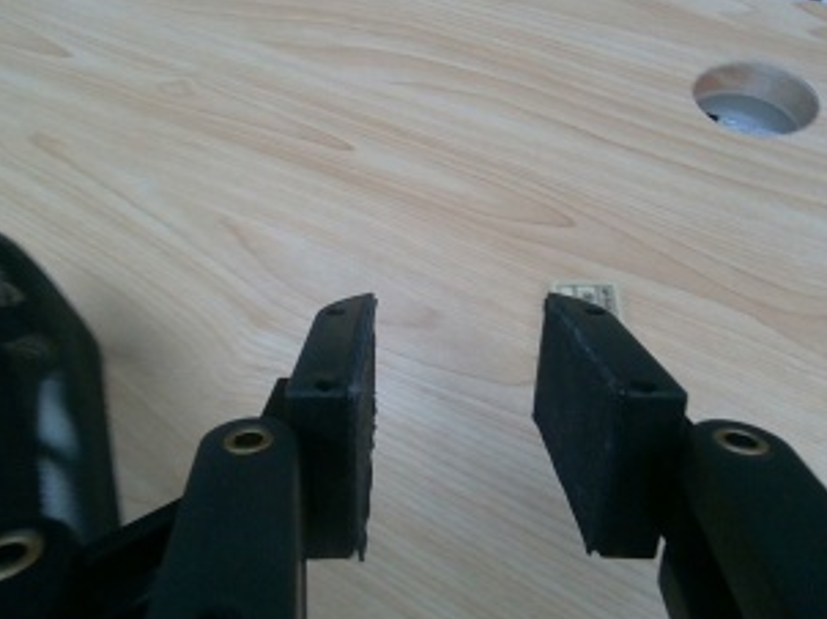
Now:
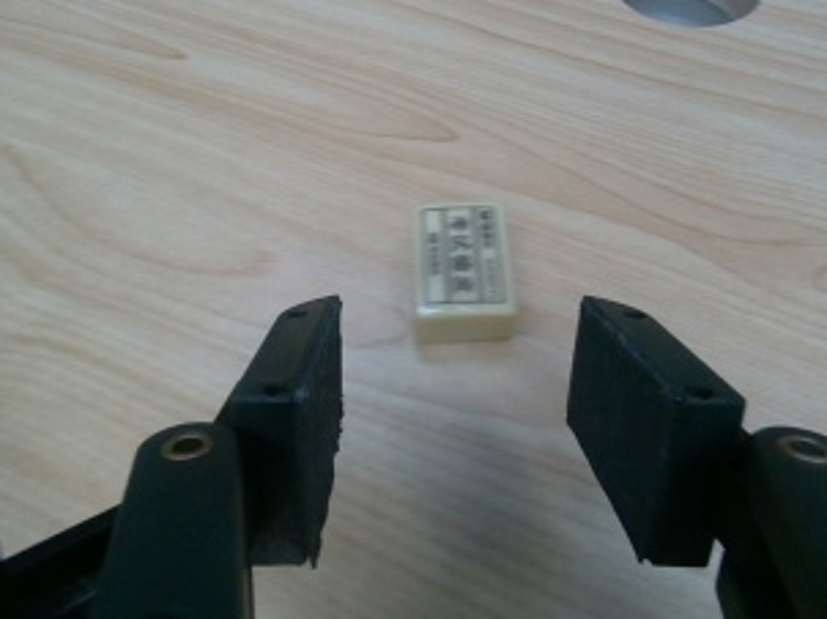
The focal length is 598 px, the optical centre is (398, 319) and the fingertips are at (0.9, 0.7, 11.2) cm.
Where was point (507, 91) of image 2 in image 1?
[612, 187]
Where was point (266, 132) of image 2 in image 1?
[424, 214]
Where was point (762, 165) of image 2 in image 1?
[818, 255]
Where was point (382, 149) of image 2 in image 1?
[515, 231]
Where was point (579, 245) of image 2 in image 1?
[674, 314]
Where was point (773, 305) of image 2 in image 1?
[825, 367]
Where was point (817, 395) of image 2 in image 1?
out of view
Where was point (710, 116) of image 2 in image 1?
[776, 212]
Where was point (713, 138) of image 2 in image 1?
[778, 230]
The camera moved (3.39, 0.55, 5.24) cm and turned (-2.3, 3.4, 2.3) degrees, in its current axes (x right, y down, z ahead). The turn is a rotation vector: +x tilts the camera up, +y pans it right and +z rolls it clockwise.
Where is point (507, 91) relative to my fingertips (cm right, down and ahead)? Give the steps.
Match in image 1: (612, 187)
Lens distortion: small
Without the rotation = (612, 187) rotated by (2.3, -3.4, -2.3) degrees = (569, 157)
Parallax in y = 157 − 91 = 66 px
Pixels from centre = 157 − 319 = -162 px
Depth = (focal length × move down − pixels from centre × move ahead) / parallax = (598 × 0.55 − (-162) × 5.24) / 66 = (328.9 − (-848.88)) / 66 = 1177.78 / 66 = 17.8 cm
Right of the camera = (x − centre x) × depth / focal length = (507 − 398) × 17.8 / 598 = 3.2 cm
Down from the camera = (y − centre y) × depth / focal length = (91 − 319) × 17.8 / 598 = -6.8 cm
From the fingertips = (right, down, depth) − fingertips = (3.2, -6.8, 17.8) − (0.9, 0.7, 11.2) = (2.3, -7.5, 6.6) cm
Between the fingers? no
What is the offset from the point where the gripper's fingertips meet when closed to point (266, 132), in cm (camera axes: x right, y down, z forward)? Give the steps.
Match in image 1: (424, 214)
Lens distortion: small
Without the rotation = (424, 214) rotated by (2.3, -3.4, -2.3) degrees = (384, 189)
Parallax in x = 384 − 266 = 118 px
Pixels from centre = 384 − 398 = -14 px
Depth = (focal length × move right − pixels from centre × move ahead) / parallax = (598 × 3.39 − (-14) × 5.24) / 118 = (2027.22 − (-73.36)) / 118 = 2100.58 / 118 = 17.8 cm
Right of the camera = (x − centre x) × depth / focal length = (266 − 398) × 17.8 / 598 = -3.9 cm
Down from the camera = (y − centre y) × depth / focal length = (132 − 319) × 17.8 / 598 = -5.6 cm
From the fingertips = (right, down, depth) − fingertips = (-3.9, -5.6, 17.8) − (0.9, 0.7, 11.2) = (-4.8, -6.3, 6.6) cm
Between the fingers? no
